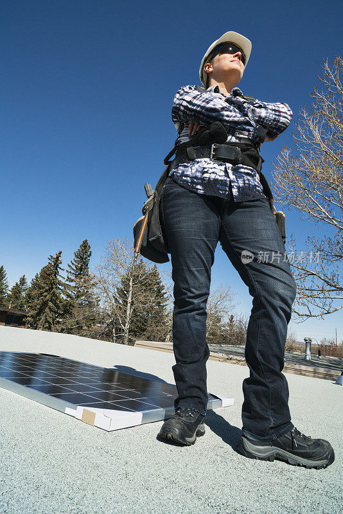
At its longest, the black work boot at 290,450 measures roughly 0.29 m.
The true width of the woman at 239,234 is 0.40 m.
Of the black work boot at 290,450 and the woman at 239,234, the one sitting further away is the woman.
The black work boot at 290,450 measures 0.11 m across.
